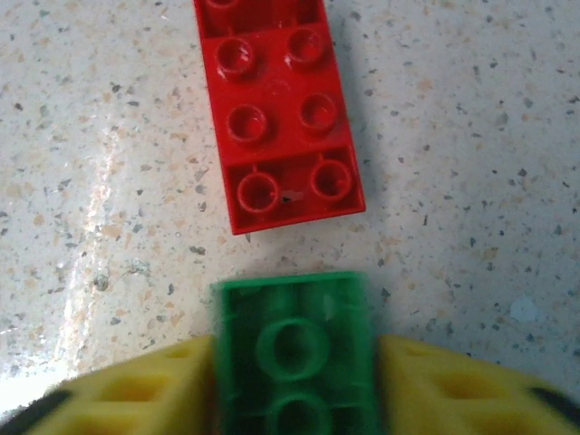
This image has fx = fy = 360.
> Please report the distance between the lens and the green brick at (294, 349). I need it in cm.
9.5 centimetres.
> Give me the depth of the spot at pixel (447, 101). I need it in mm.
105 millimetres.
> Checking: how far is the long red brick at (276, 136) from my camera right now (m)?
0.083 metres.
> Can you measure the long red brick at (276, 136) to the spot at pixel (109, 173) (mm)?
50 millimetres.
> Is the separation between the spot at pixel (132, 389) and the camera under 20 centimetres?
Yes.
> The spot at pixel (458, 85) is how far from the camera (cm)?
10.6 centimetres.
